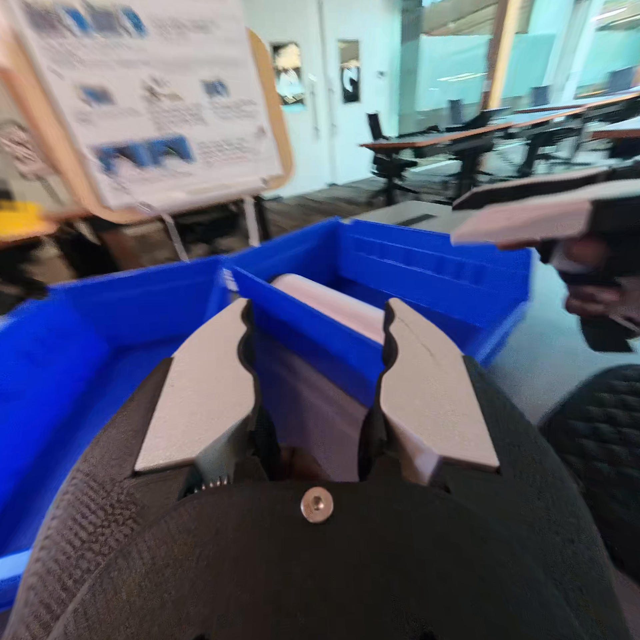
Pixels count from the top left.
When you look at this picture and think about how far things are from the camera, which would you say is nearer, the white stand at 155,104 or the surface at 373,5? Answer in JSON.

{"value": "white stand at 155,104"}

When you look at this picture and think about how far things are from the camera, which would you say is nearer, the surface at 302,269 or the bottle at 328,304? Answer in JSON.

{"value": "bottle at 328,304"}

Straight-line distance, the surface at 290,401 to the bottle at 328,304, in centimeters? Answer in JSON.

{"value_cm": 11.1}

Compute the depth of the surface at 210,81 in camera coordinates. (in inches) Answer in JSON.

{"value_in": 16.1}

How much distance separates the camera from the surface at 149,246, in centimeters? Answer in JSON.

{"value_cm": 326.7}

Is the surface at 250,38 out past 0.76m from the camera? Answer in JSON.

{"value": false}

